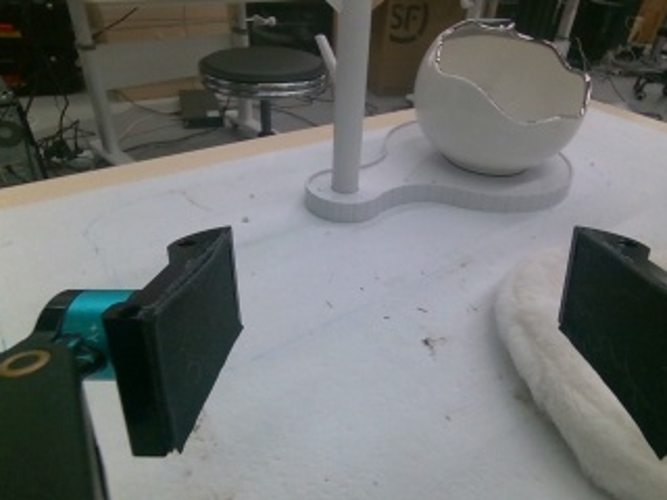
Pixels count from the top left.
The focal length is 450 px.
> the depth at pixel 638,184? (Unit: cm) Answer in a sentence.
That's 40.2 centimetres.
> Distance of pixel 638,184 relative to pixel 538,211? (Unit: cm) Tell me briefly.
Close to 13.5 centimetres.
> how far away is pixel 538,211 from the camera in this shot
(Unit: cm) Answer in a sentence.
I'd say 35.0 centimetres.
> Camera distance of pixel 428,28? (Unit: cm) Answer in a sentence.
The camera is 241.4 centimetres from pixel 428,28.
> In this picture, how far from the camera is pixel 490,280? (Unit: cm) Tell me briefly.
Close to 27.7 centimetres.
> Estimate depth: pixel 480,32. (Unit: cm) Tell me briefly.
Looks like 36.4 centimetres.
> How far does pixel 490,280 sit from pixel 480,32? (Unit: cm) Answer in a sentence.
My estimate is 21.7 centimetres.
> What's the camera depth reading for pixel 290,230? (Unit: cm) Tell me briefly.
Somewhere near 31.2 centimetres.
